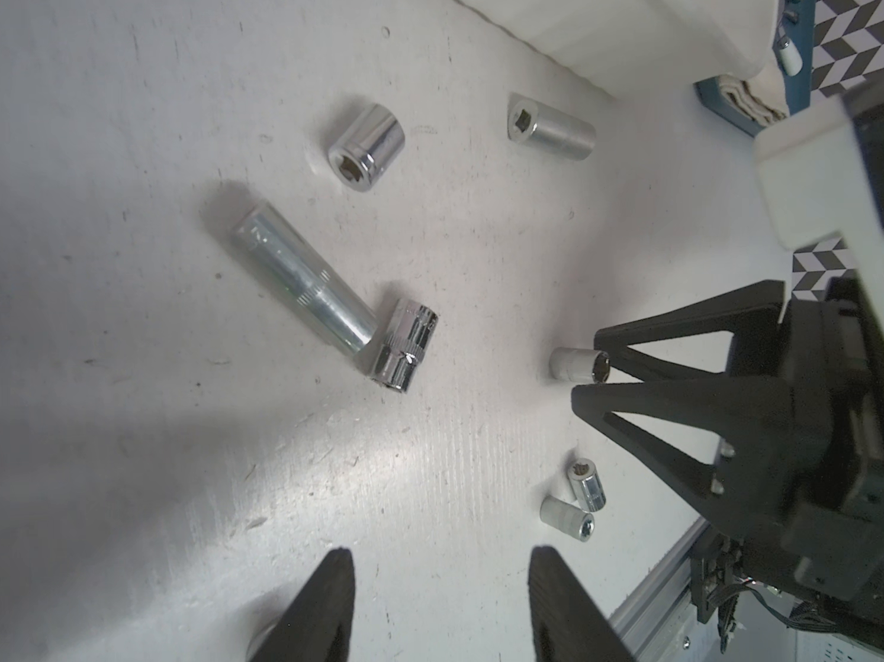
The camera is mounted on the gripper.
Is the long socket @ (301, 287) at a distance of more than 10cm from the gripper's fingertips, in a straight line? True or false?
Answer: False
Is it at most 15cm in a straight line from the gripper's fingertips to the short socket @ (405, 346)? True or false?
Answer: True
